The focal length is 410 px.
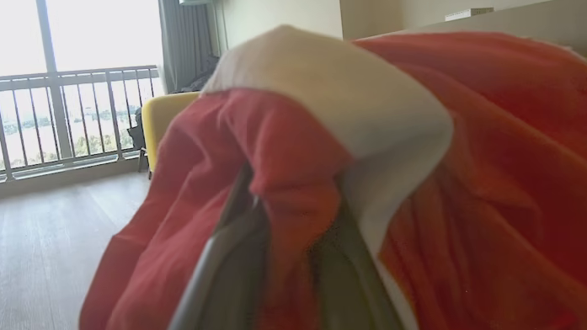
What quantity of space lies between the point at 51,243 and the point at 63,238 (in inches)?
2.40

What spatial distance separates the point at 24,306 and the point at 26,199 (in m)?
1.818

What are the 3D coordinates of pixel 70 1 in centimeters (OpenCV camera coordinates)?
(-185.1, -135.0, 326.4)

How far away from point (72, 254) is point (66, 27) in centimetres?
225.4

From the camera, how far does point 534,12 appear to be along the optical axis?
1.397 meters

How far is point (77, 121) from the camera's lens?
11.167 feet

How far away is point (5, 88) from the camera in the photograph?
10.129ft

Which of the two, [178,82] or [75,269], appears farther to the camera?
[178,82]

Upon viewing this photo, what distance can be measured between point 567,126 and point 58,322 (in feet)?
5.100

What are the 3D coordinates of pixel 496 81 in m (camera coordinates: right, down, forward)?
(0.052, -0.021, 0.102)

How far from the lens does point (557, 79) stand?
0.338 ft

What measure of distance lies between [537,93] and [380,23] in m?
2.550

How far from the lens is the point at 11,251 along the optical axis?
6.484ft

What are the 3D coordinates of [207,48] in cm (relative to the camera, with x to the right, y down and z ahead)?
(-79.3, -107.1, 370.5)

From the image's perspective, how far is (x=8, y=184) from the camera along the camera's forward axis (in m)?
3.017

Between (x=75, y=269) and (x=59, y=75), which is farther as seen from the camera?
(x=59, y=75)

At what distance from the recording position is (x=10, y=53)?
3.078 metres

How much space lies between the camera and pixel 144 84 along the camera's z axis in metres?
3.660

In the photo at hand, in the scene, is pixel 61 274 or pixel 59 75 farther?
pixel 59 75

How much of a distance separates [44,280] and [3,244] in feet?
2.142

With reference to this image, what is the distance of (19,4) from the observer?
306.7 centimetres
